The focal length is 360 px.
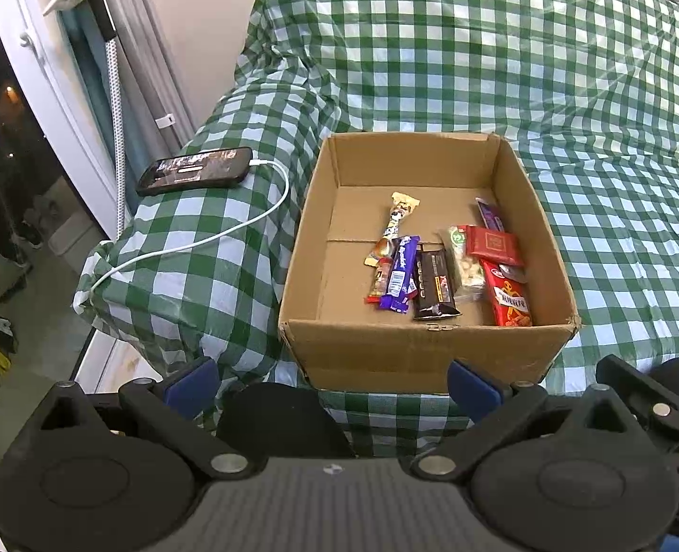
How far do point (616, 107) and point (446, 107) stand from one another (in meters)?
0.448

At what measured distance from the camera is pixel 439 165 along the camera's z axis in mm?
520

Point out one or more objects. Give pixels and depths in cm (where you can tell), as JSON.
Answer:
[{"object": "white charging cable", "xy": [214, 238]}, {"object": "nut packet", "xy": [466, 266], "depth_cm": 40.7}, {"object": "purple bar", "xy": [400, 274], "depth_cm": 41.0}, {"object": "dark brown bar", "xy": [433, 285], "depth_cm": 40.9}, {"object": "open cardboard box", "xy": [407, 352], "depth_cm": 31.2}, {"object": "black phone", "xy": [196, 177], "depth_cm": 40.4}]

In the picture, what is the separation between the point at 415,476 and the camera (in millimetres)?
57

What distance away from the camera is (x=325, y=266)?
46.9 cm

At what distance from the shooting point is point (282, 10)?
23.92 inches

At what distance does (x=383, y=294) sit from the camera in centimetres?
41.4

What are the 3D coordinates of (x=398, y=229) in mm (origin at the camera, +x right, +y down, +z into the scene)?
(78, -61, 461)

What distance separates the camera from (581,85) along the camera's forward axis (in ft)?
1.901

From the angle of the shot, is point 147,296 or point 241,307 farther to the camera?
point 241,307

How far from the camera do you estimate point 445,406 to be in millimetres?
368

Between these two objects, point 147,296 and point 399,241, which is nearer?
point 147,296

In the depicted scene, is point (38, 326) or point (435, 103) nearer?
point (435, 103)

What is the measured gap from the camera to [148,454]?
0.181ft

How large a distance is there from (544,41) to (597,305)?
588mm

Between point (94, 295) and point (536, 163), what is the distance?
76.0 centimetres

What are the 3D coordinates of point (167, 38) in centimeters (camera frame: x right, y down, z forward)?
(-52.3, -72.4, 80.1)

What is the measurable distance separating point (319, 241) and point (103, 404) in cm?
38.4
